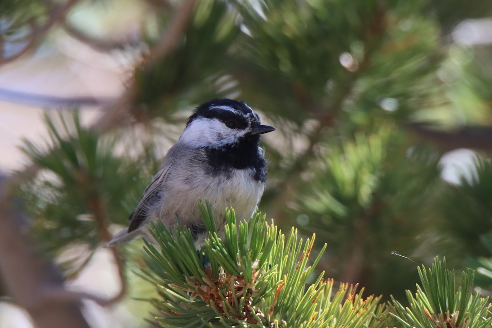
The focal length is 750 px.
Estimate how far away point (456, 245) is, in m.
0.378
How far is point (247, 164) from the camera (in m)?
0.361
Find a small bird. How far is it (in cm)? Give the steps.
Location: (206, 172)
Endpoints: (108, 246), (258, 116)
Apparent size = sqrt((258 - 108)^2 + (246 - 116)^2) = 198 px
Actual size: about 9.6 cm
Distance from the camera = focal length * actual size / apparent size = 750 * 9.6 / 198 = 36.4 cm
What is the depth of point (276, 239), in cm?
26.8
